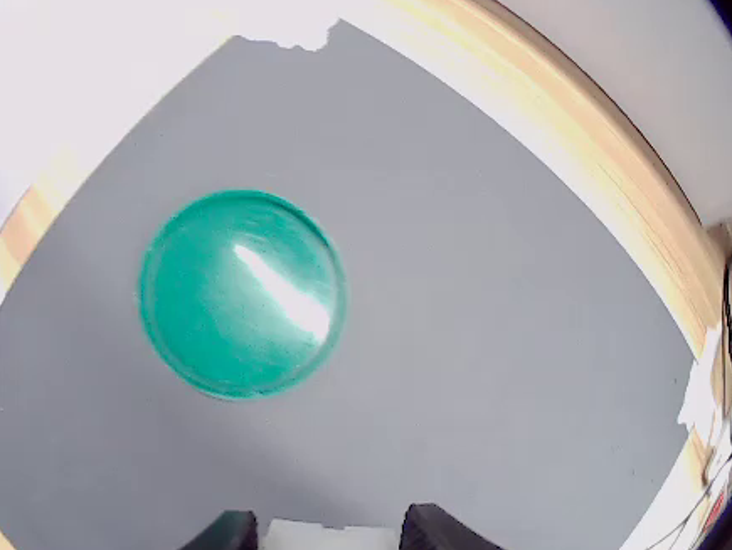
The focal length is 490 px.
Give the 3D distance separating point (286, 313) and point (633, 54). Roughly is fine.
253 mm
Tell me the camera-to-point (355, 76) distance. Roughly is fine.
224 mm
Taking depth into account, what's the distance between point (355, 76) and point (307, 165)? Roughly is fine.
58 mm
